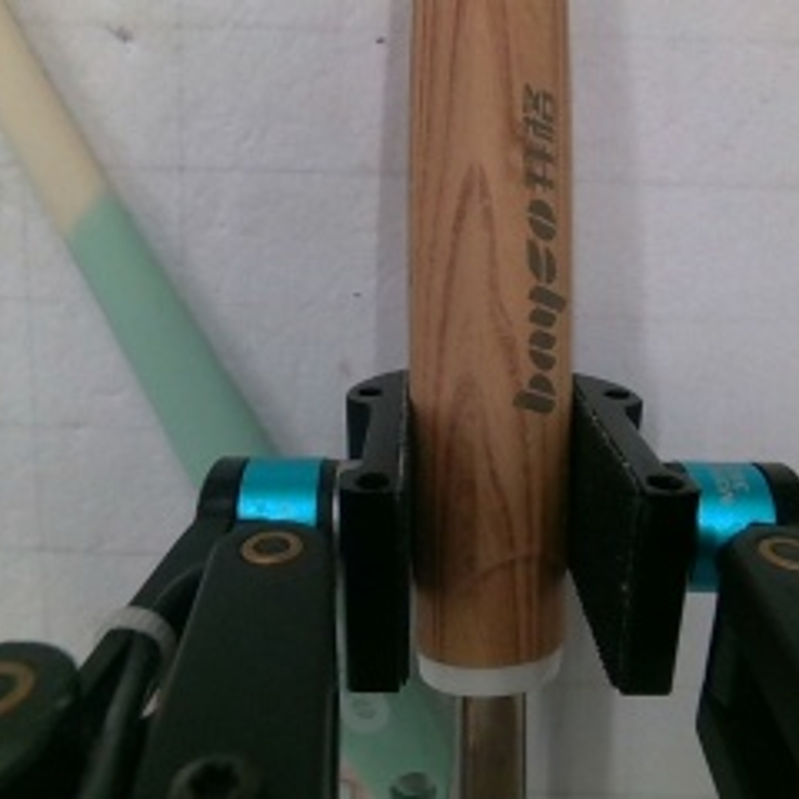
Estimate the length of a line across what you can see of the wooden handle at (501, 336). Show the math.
Physical size ≈ 1.8 cm
Edges: (411, 336), (570, 336)
Size in pixels = 570 − 411 = 159 px
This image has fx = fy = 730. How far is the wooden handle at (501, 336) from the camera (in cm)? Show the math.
Distance from the camera = focal length × physical size ÷ size in pixels = 730 × 1.8 ÷ 159 = 8.3 cm
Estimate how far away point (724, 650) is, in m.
0.072
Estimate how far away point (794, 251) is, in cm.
10.7
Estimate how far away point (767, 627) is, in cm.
6.1
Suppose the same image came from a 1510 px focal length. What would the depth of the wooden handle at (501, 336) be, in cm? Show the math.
Distance from the camera = focal length × physical size ÷ size in pixels = 1510 × 1.8 ÷ 159 = 17.1 cm
